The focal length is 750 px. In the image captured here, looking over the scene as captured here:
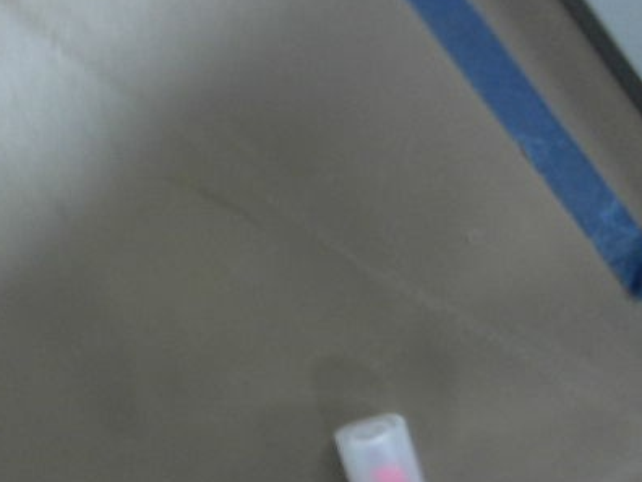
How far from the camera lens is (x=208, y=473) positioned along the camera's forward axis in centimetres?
17.4

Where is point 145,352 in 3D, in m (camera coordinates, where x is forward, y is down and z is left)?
(0.171, 0.026, 0.041)

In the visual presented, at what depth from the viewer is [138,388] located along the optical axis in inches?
6.78

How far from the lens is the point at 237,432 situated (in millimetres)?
173

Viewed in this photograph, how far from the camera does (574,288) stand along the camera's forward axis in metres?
0.17

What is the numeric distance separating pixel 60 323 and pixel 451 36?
10.7cm

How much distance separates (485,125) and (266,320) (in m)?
0.06

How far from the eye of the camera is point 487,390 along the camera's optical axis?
0.17 meters

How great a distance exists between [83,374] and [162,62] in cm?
7.3

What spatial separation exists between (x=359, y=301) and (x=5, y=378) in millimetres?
85

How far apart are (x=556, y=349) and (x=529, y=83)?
0.06 metres

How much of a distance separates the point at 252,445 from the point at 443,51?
0.10 metres

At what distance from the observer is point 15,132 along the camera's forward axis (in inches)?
6.55

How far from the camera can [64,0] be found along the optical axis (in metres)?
0.16

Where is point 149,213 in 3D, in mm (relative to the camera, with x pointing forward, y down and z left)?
(168, -6, 38)

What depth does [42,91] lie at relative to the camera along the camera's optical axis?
0.17 metres

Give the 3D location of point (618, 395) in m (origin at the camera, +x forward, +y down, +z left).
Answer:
(0.170, 0.035, -0.067)

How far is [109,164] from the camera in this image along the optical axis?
0.546 ft
